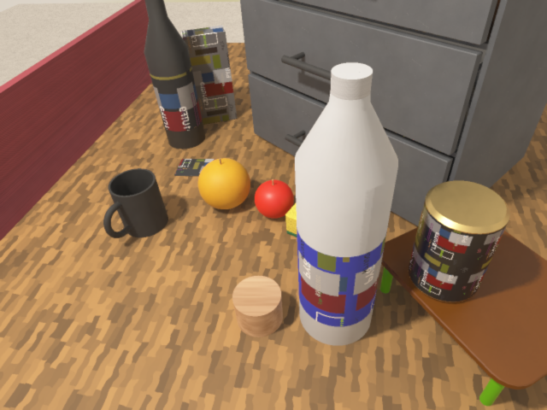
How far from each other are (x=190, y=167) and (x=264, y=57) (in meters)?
0.240

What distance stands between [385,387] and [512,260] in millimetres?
203

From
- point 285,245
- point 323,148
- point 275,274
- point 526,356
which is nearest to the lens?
point 323,148

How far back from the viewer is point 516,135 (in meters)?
0.619

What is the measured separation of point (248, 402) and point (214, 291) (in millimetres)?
154

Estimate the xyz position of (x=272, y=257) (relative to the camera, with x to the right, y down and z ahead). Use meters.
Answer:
(-0.002, 0.075, 0.575)

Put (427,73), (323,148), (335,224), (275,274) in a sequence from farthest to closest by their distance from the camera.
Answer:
(275,274)
(427,73)
(335,224)
(323,148)

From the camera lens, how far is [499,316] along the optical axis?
407 mm

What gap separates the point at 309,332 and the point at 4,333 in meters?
0.383

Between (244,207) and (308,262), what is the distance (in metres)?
0.283

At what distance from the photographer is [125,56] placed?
1.040 m

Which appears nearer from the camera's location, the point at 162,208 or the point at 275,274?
the point at 275,274

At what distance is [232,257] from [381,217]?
11.26 inches

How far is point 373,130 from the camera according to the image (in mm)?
309

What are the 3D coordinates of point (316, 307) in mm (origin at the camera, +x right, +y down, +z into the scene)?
(46, 111, 432)

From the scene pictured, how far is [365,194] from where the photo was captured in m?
0.317

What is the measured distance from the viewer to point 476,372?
1.422 ft

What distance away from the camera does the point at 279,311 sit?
475 mm

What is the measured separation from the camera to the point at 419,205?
571 mm

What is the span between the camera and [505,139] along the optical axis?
0.590m

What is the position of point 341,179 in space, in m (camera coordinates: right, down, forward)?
(0.053, -0.020, 0.313)

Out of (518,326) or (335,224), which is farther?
(518,326)
